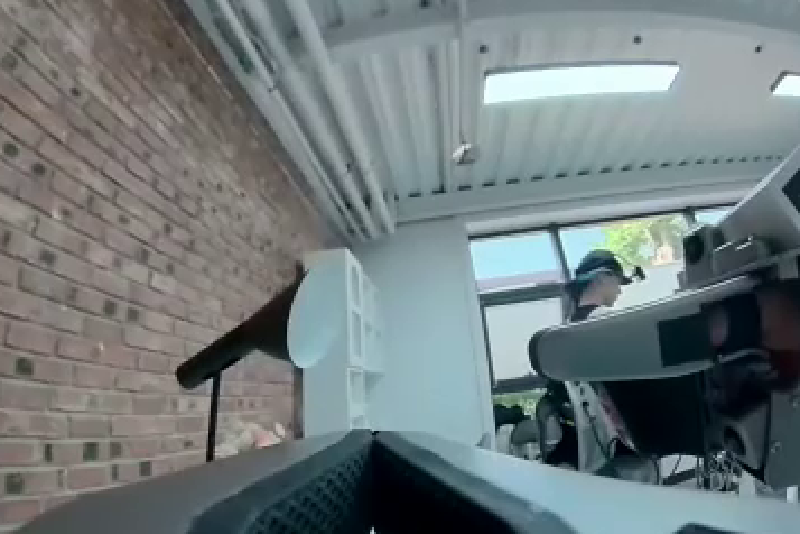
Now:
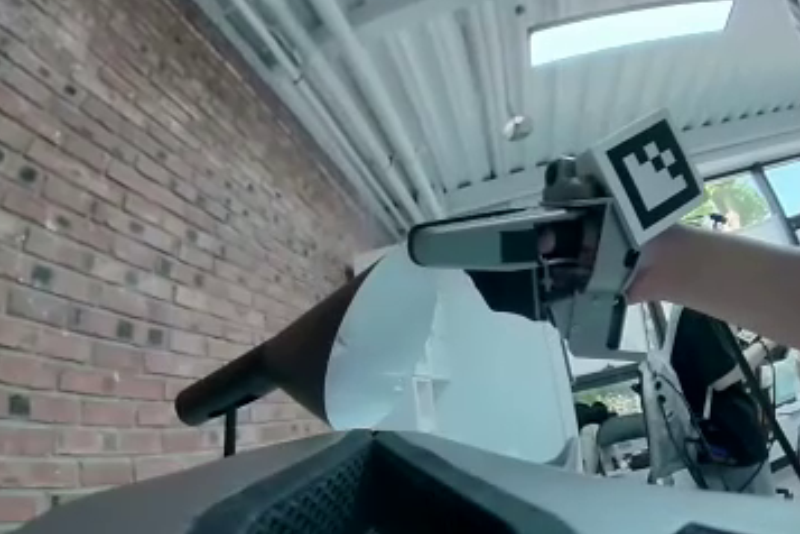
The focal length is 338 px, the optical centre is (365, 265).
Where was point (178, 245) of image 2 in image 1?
[156, 237]
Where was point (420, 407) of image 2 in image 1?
[351, 394]
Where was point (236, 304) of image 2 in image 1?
[199, 290]
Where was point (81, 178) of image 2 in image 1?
[81, 174]
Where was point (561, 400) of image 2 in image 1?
[481, 400]
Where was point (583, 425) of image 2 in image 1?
[501, 424]
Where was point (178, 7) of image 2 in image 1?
[172, 12]
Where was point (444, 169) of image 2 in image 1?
[398, 180]
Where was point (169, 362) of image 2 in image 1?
[143, 337]
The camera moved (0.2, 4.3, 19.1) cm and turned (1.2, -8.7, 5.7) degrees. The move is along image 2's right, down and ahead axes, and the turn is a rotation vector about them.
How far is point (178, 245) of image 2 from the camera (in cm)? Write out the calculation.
Same point in image 1: (156, 237)
Lens distortion: too large to triangulate
Estimated depth ≈ 82.2 cm
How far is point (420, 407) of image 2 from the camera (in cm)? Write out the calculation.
Same point in image 1: (351, 394)
Lens distortion: small
Corrected for the turn = (351, 394) rotated by (-1.2, 8.7, -5.7) degrees = (416, 401)
Disparity in y = 401 - 407 = -6 px, too small to triangulate
Estimated depth ≈ 143.3 cm
